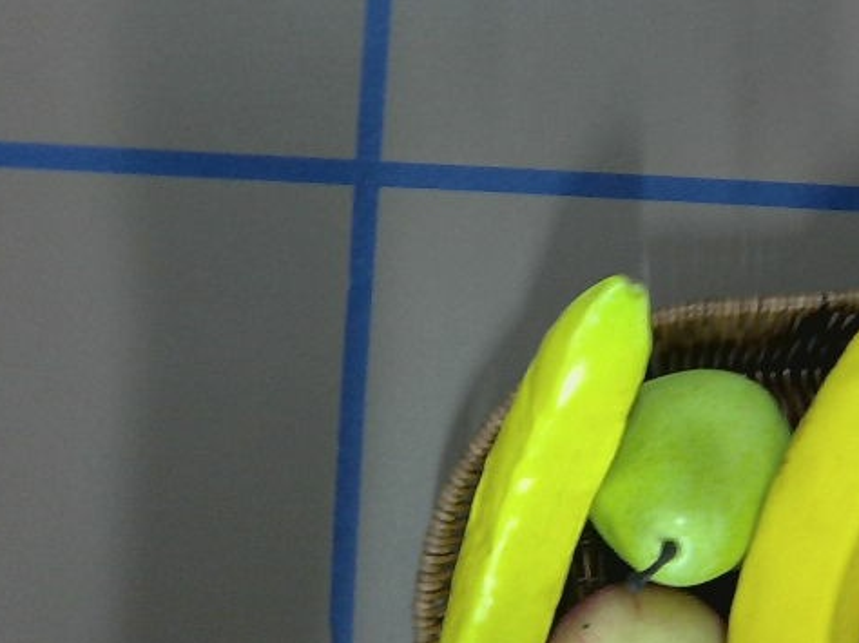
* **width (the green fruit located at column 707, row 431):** 1.8 in
